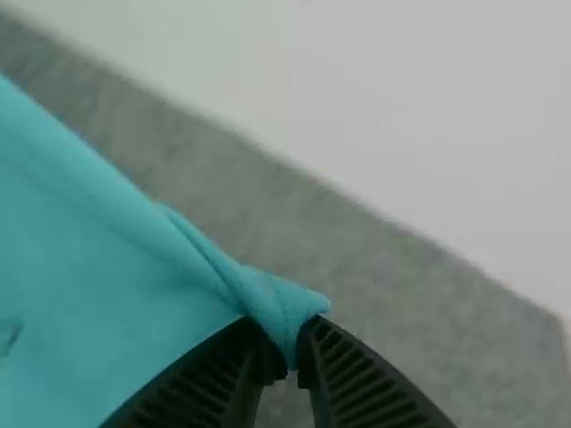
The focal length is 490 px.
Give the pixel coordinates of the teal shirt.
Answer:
(67, 273)

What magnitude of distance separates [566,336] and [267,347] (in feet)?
1.61

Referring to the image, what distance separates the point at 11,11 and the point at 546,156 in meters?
0.38

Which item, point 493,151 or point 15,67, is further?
point 493,151

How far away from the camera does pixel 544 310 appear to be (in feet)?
1.64

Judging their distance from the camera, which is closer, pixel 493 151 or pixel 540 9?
pixel 540 9

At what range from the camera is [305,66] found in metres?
0.35

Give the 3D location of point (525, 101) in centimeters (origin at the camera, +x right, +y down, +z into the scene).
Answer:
(16.3, -7.6, 32.9)

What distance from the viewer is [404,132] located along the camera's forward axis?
0.38 m

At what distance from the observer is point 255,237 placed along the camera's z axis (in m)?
0.34

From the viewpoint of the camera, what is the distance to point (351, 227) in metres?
0.40

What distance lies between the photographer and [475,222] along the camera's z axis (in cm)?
43.4

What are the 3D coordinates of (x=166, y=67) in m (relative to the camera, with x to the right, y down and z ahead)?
(-0.086, -0.106, 0.369)

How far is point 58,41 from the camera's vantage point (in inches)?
13.16

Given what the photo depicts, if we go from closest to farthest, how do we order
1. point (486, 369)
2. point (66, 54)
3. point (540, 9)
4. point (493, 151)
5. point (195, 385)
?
point (195, 385), point (540, 9), point (66, 54), point (493, 151), point (486, 369)

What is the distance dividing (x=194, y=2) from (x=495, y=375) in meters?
0.37

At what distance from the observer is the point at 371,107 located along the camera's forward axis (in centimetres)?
36.5

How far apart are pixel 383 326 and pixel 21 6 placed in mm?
327
